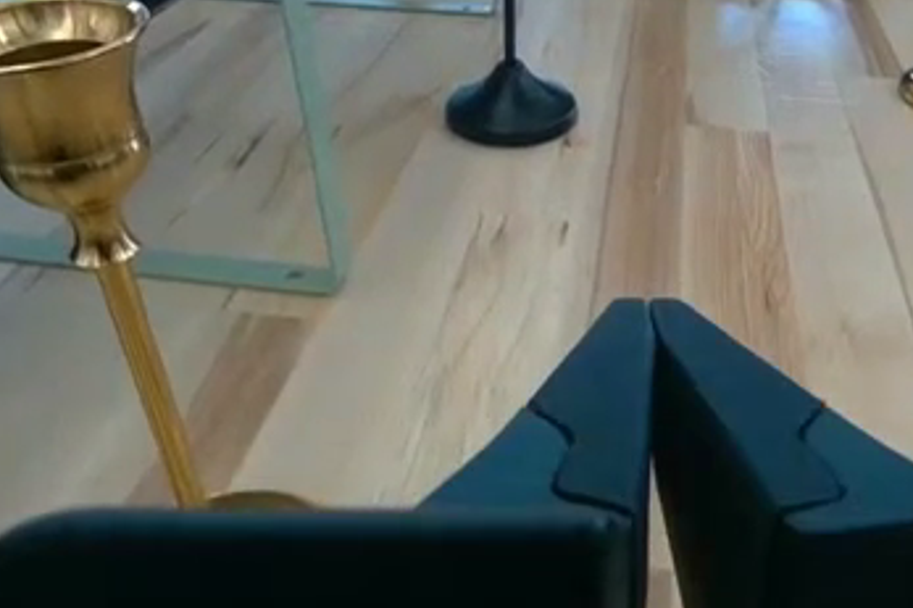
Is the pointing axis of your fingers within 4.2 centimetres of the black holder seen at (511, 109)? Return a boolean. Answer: False
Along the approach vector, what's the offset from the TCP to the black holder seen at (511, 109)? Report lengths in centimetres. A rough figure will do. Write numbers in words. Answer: Thirty-four centimetres.
